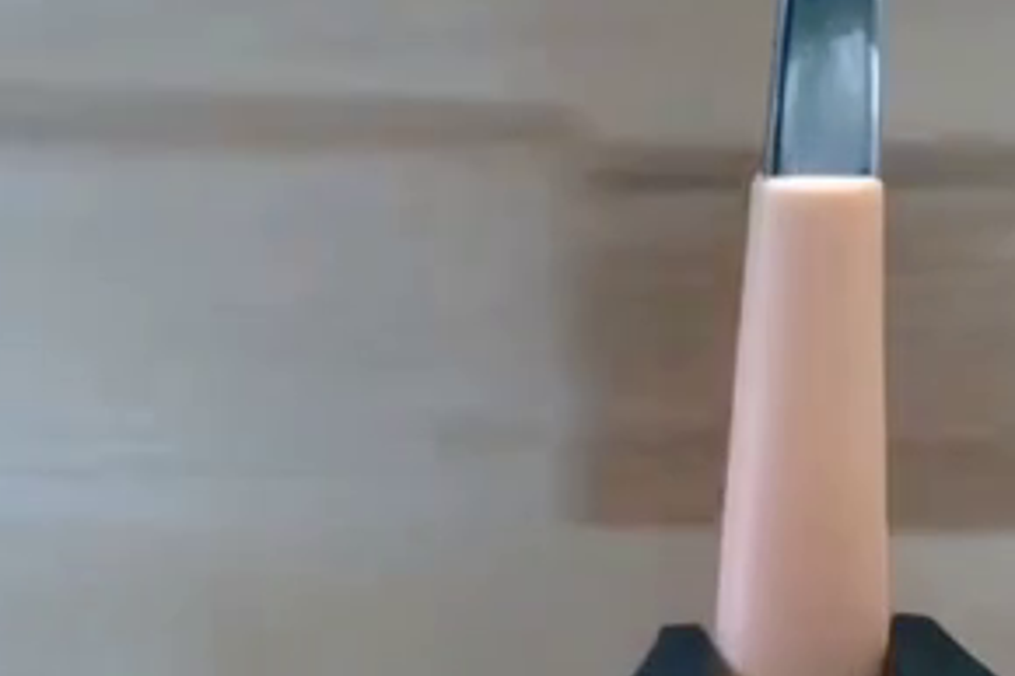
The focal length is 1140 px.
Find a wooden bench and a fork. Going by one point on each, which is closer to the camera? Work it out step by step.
Wooden bench: at (64, 302), depth ≈ 12.1 cm
Fork: at (803, 513), depth ≈ 9.8 cm
Depths: 9.8 < 12.1
Answer: fork
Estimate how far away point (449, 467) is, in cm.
12.7
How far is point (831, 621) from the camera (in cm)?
9.8
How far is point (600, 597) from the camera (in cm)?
13.2
